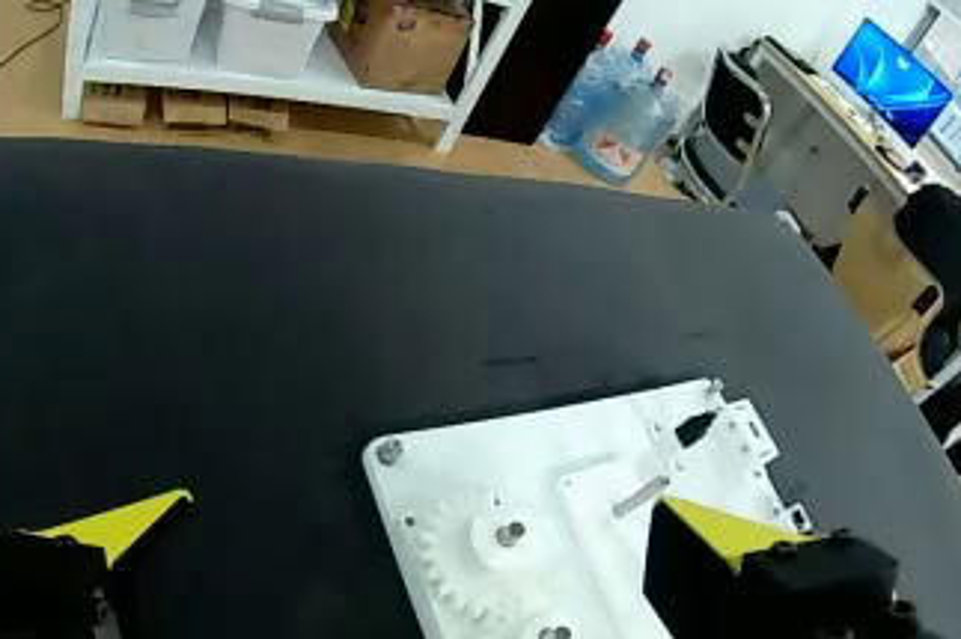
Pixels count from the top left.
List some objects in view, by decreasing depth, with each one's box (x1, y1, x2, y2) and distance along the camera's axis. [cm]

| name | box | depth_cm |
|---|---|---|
| computer monitor | [833, 21, 952, 146] | 226.5 |
| large plastic water bottle | [577, 68, 675, 184] | 212.6 |
| large plastic water bottle | [544, 30, 652, 149] | 203.1 |
| office chair | [833, 196, 943, 395] | 166.8 |
| white storage shelf | [86, 12, 455, 122] | 160.6 |
| office chair | [669, 51, 771, 205] | 117.1 |
| white plastic gear | [411, 487, 518, 627] | 26.0 |

